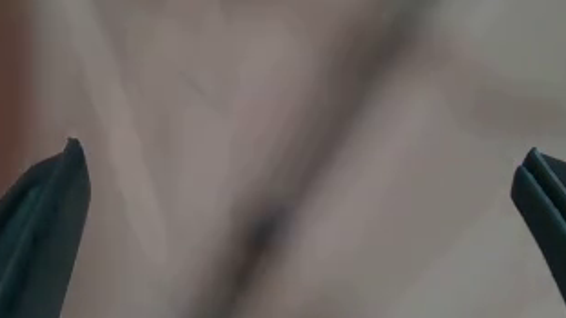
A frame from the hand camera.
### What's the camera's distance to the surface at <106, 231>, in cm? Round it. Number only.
83

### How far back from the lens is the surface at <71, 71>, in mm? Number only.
656

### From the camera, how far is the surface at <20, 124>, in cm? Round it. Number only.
70

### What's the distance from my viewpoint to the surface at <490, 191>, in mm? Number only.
776

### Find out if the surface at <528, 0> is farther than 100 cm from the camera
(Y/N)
N.

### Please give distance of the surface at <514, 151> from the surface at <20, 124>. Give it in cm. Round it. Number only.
60

